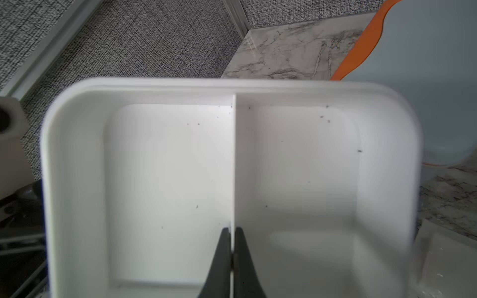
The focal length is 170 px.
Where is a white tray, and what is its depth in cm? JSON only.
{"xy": [171, 159], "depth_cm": 9.8}
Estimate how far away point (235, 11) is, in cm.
67.0
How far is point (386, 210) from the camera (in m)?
0.085
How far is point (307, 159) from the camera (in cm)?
9.6
